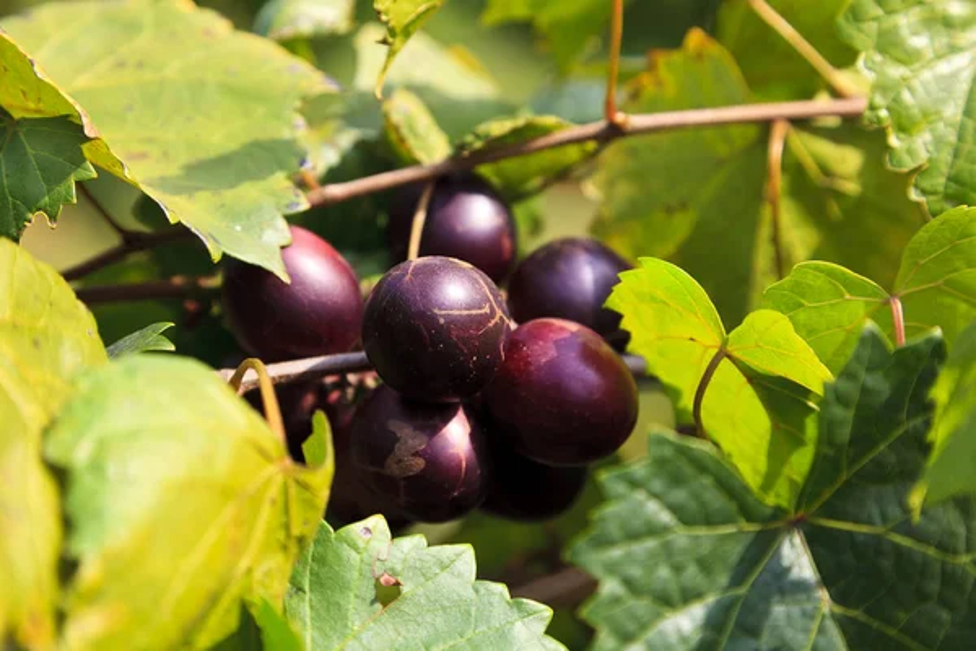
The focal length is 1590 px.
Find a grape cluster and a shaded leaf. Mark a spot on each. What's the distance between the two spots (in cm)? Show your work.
Grape cluster: at (453, 362), depth: about 24.4 cm
Shaded leaf: at (727, 376), depth: about 25.0 cm
Gap in the image plane: about 4.3 cm
Depth gap = 25.0 - 24.4 = 0.6 cm
Straight-line distance = sqrt(gap in the image plane^2 + depth gap^2) = sqrt(4.3^2 + 0.6^2) = 4.3 cm
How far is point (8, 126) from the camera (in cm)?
25.8
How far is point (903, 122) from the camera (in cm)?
27.3
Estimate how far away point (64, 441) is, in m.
0.189
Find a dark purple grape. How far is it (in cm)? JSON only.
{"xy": [562, 394], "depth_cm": 25.2}
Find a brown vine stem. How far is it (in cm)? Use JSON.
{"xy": [581, 137], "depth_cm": 29.2}
